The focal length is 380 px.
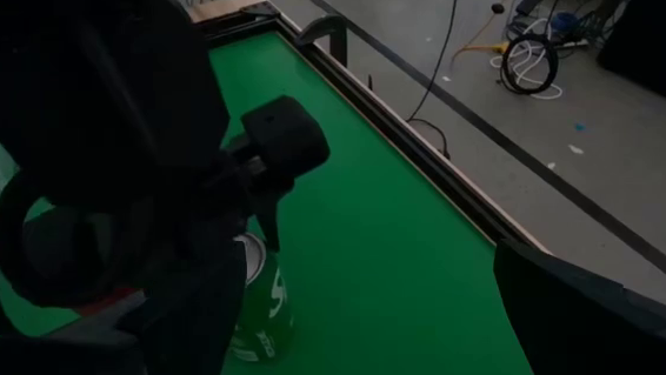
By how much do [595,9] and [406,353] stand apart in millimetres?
2859

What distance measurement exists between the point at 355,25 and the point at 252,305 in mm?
2520

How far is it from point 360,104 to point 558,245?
1.216 m

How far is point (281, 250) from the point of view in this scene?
16.12 inches

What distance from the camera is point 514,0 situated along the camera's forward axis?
2692 mm

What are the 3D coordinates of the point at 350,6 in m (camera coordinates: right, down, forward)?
(0.116, -1.263, 2.678)

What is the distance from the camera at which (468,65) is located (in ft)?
7.197

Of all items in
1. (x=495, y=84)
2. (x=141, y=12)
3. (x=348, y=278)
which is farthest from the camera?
(x=495, y=84)

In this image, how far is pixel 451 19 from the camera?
2530 millimetres

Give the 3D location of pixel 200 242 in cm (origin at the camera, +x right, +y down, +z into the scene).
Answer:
(-6.2, 2.6, 17.7)

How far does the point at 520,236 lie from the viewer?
0.402m

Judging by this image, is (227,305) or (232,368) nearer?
(227,305)

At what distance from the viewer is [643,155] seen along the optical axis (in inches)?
67.43

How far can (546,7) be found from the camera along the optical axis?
258.2 centimetres

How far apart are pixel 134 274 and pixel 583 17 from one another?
3.012 m

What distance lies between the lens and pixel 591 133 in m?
1.814

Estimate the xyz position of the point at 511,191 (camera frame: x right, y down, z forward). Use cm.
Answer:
(73.2, 1.5, 158.8)

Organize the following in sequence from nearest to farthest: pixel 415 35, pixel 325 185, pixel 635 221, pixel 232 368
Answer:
pixel 232 368 → pixel 325 185 → pixel 635 221 → pixel 415 35

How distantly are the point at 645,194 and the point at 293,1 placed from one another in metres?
2.369

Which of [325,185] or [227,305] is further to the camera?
[325,185]

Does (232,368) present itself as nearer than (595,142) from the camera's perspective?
Yes

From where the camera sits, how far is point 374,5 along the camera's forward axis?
268.4 cm

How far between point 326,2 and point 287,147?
9.220 feet
